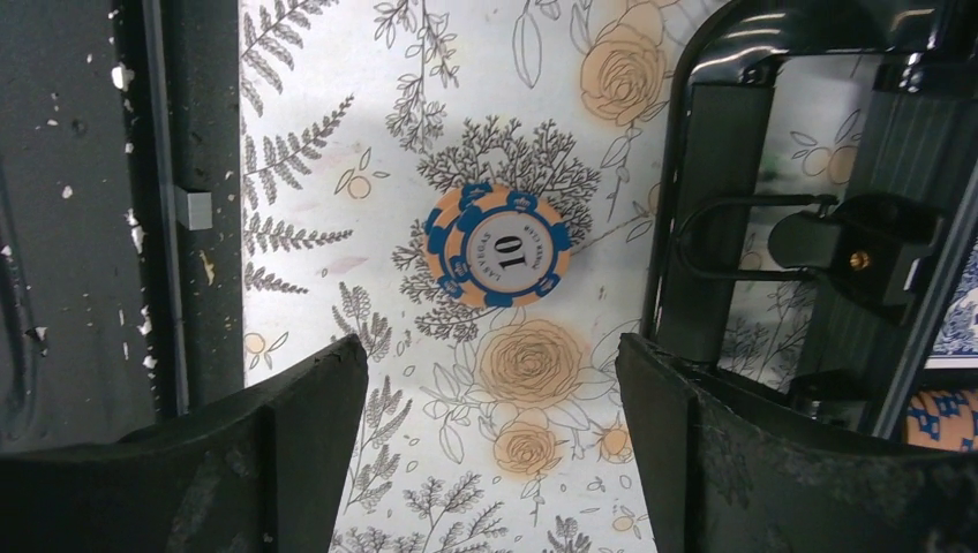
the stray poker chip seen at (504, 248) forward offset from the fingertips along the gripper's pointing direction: 3 centimetres
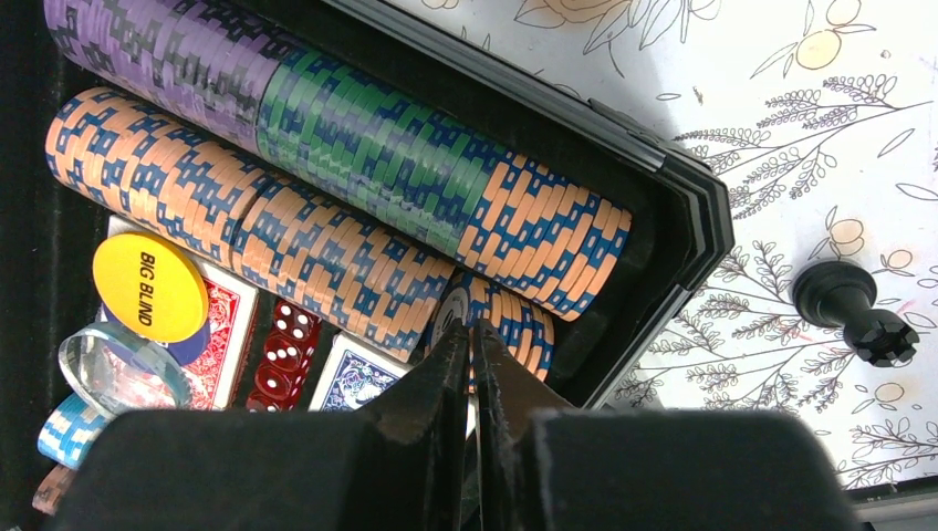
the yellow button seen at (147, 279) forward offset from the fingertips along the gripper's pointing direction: 3 centimetres
